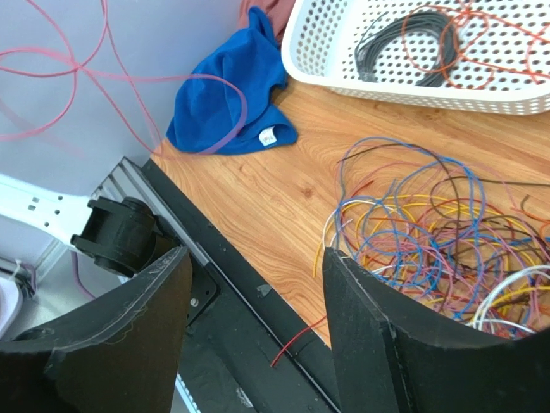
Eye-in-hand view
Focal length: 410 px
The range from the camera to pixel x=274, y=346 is 447mm.
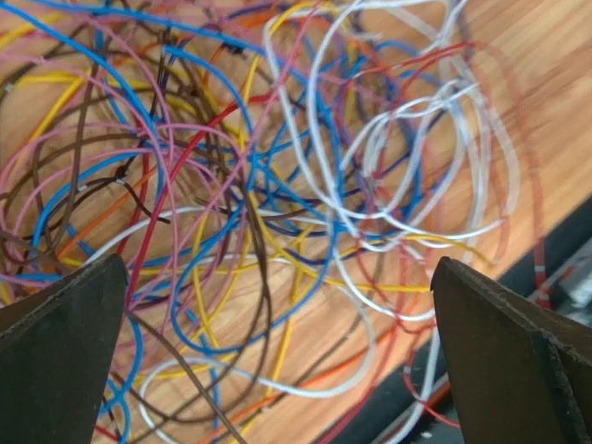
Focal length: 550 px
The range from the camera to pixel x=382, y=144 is 243mm.
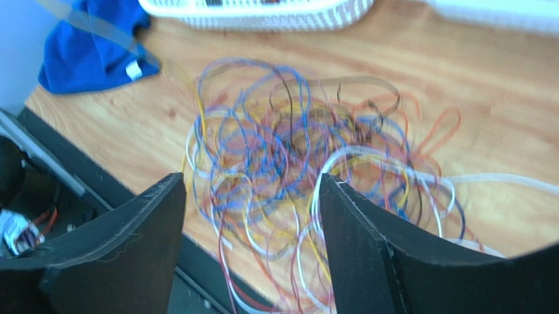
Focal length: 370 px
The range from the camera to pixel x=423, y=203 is 348mm.
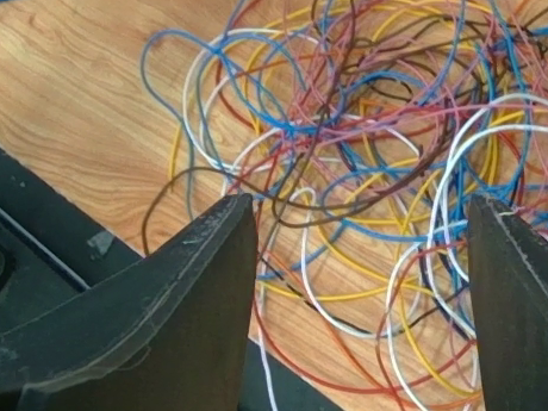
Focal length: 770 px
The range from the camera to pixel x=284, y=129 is 409mm.
